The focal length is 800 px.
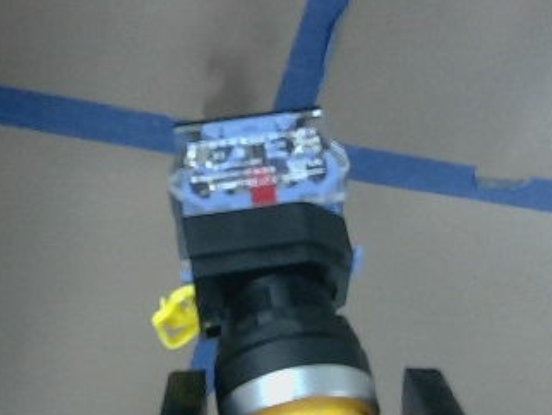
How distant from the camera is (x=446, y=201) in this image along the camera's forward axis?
221 mm

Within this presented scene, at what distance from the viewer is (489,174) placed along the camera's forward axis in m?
0.217

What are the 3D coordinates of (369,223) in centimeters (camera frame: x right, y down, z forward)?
(2.5, 0.4, 22.1)

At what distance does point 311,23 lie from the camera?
0.604ft

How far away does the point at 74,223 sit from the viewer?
8.09 inches

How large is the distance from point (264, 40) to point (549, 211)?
0.325 ft

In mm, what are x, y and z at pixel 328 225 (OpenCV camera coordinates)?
(10, 3, 154)

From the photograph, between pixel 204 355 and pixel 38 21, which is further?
pixel 204 355

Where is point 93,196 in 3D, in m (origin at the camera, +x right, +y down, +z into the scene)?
(-0.046, -0.003, 0.202)

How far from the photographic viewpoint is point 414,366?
10.10 inches

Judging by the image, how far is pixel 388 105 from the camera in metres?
0.200

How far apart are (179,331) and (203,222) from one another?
2.9 centimetres

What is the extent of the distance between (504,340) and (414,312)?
35 millimetres

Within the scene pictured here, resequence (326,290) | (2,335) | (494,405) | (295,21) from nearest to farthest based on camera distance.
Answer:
(326,290) → (295,21) → (2,335) → (494,405)

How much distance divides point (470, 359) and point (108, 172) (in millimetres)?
133

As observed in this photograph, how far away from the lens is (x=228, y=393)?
139 millimetres

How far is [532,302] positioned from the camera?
0.815 ft

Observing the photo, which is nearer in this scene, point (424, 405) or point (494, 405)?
point (424, 405)

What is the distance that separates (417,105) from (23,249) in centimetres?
10.8

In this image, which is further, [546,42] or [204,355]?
[204,355]

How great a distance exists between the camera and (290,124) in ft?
0.541

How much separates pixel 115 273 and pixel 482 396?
0.133 metres

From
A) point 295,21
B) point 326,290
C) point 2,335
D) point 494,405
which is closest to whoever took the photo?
point 326,290
